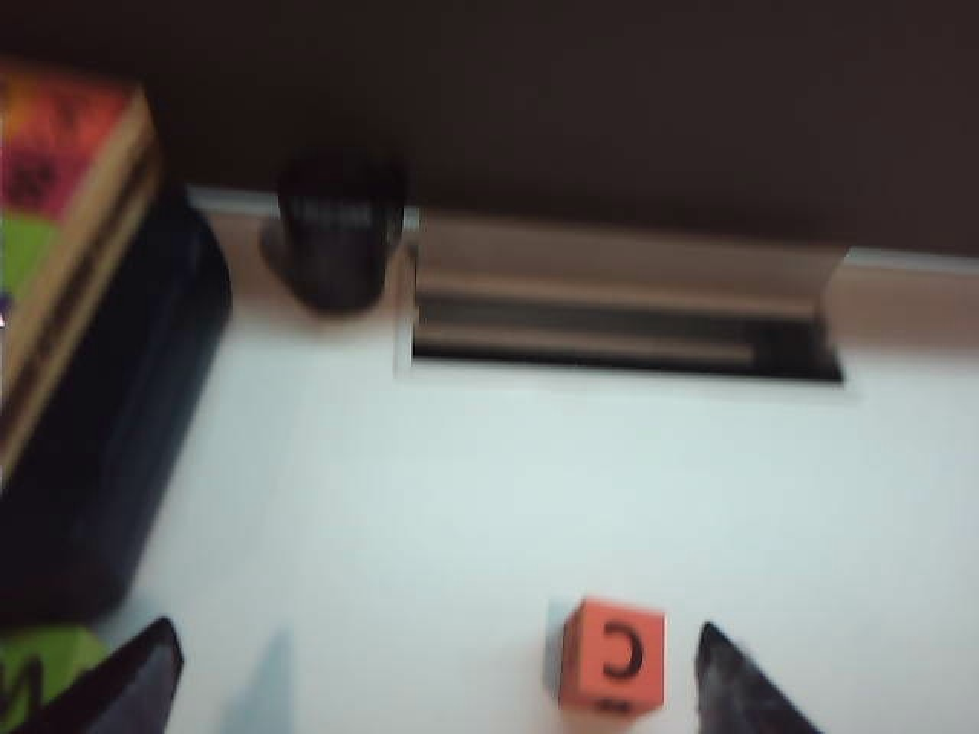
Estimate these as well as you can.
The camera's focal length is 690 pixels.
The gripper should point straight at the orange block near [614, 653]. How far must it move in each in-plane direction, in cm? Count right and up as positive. [+7.2, -26.0]
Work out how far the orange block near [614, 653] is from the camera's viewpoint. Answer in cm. 40.3
